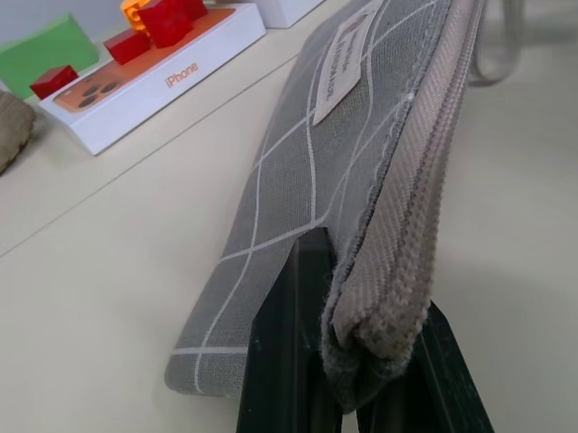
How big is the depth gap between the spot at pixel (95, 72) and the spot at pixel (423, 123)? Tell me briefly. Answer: Something like 0.269 m.
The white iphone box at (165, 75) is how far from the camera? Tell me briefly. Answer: The depth is 0.302 m.
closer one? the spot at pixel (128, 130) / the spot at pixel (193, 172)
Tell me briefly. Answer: It looks like the spot at pixel (193, 172) is nearer.
